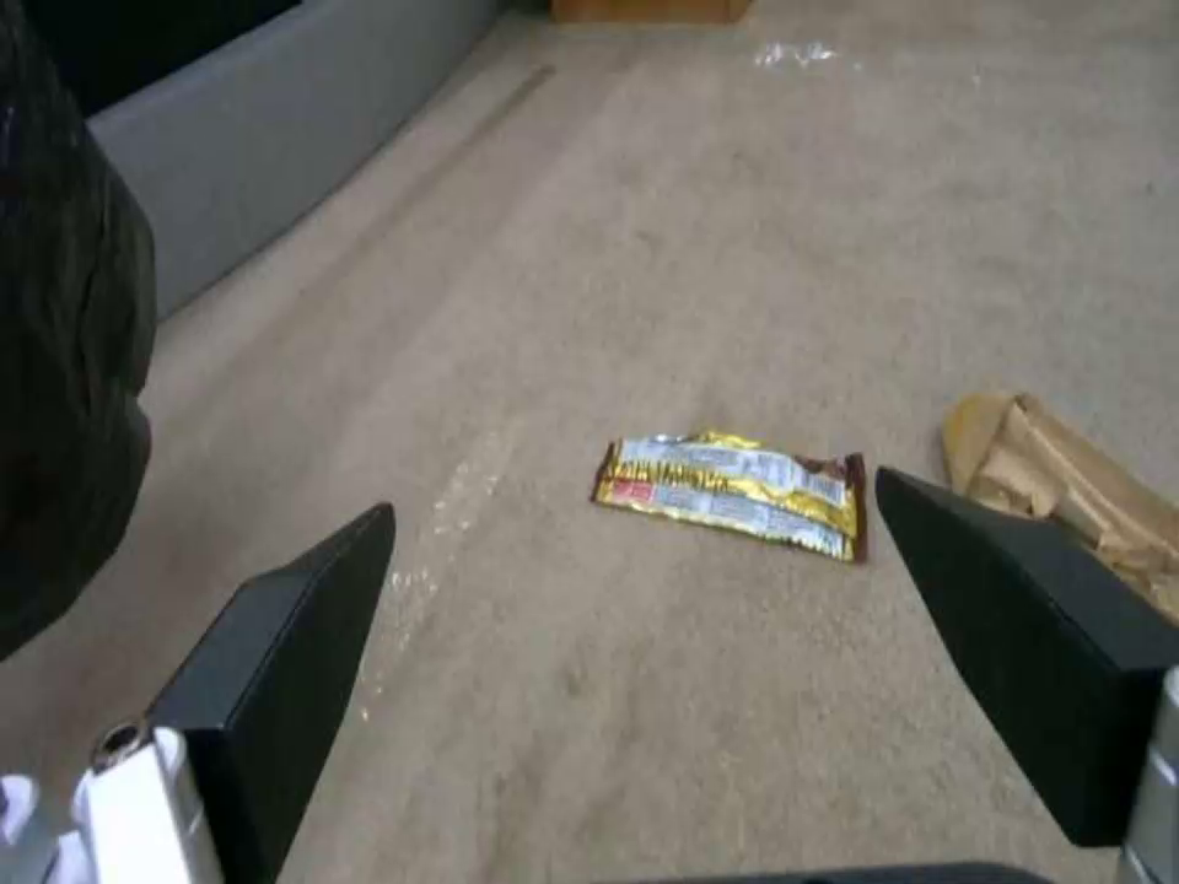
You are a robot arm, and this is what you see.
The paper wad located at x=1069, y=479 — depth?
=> The depth is 14.8 in.
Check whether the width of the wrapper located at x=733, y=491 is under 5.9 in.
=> yes
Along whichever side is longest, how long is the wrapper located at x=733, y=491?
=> I'd guess 7.9 in.
